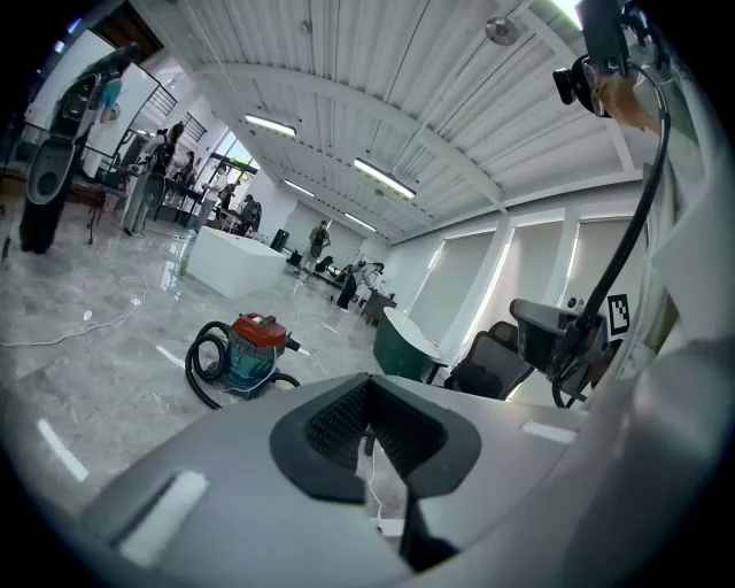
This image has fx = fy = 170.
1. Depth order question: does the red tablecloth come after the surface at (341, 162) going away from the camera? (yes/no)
I don't see the red tablecloth anywhere in the frame.
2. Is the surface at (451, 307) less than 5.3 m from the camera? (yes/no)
yes
